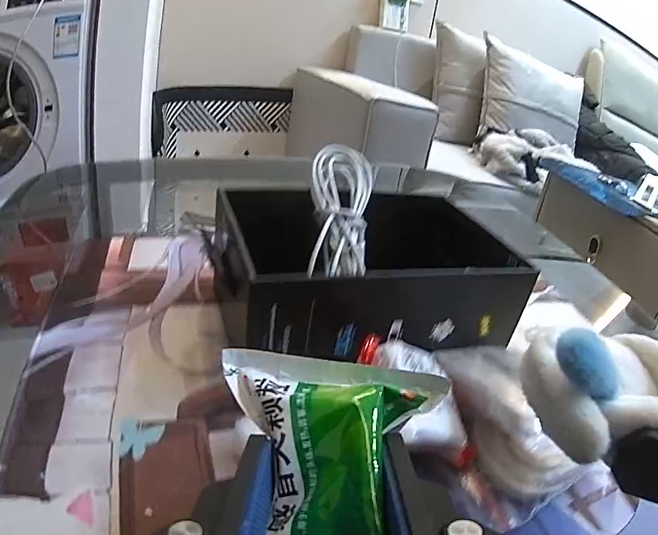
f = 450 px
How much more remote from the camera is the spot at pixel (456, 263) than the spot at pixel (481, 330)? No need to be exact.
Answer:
7 centimeters
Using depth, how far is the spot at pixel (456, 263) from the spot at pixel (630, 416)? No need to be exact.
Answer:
25 centimeters
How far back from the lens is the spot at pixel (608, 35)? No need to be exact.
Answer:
179 centimeters
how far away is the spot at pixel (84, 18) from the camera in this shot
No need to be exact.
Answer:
84 centimeters
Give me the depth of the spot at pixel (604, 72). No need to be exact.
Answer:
174 centimeters
